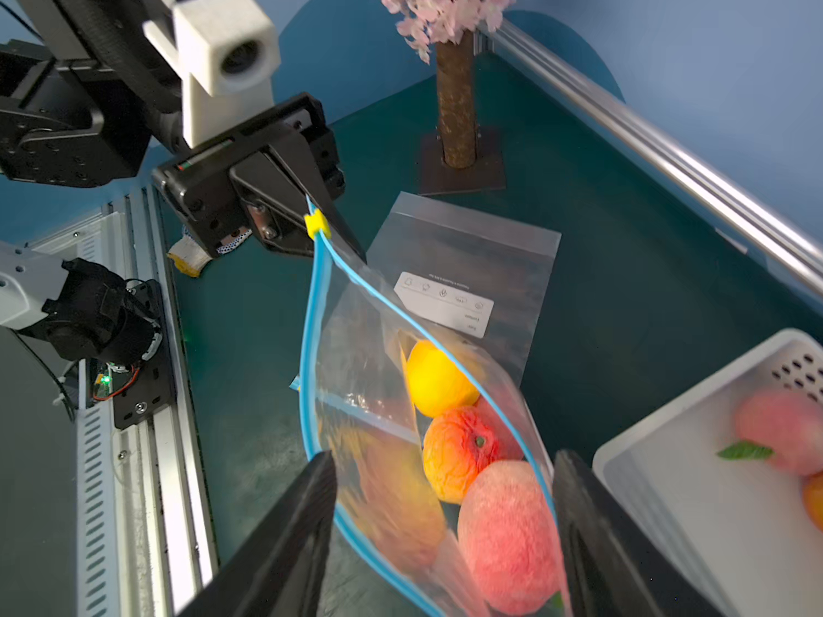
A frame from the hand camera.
delta to the basket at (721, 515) (gripper frame) (cm)	right 27.7, then down 27.8, then forward 16.4
the peach at (787, 428) ahead of fingertips along the gripper's axis (cm)	18.5
the peach at (787, 428) lateral offset from the fingertips (cm)	right 32.3
